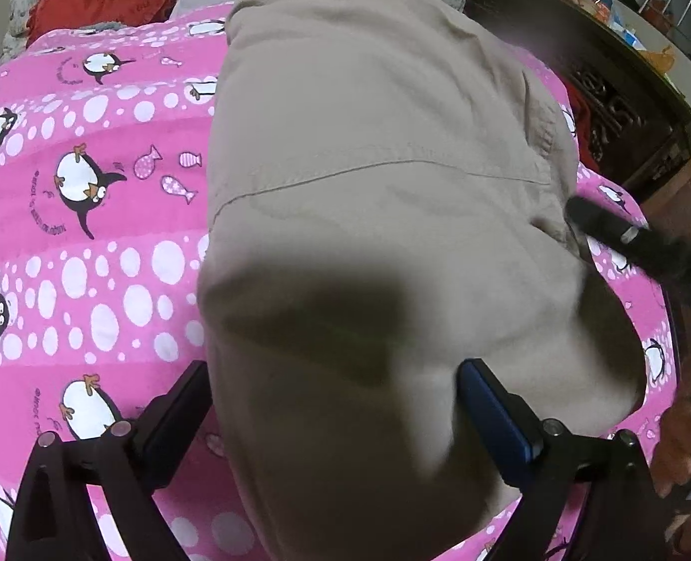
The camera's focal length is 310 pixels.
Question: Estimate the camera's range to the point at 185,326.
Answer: 132mm

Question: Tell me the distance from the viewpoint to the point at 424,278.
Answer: 101mm

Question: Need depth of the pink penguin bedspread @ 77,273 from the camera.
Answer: 120mm

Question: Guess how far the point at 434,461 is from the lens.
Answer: 90mm

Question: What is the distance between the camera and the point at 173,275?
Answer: 137mm

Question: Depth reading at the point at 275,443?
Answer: 84mm

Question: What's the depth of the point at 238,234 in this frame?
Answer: 89mm

